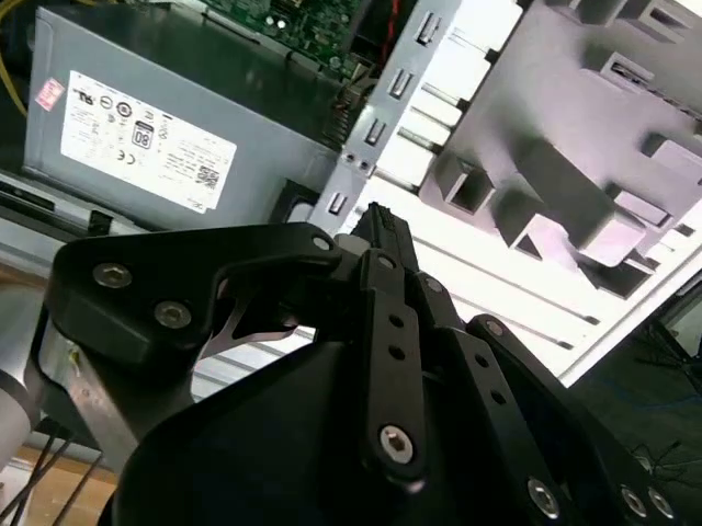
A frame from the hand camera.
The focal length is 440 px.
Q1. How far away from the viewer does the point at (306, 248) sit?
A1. 11.3cm

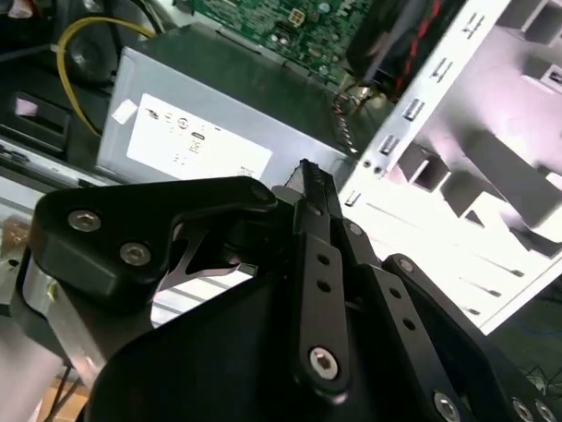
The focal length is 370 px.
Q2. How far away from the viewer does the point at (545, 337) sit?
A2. 169.1cm

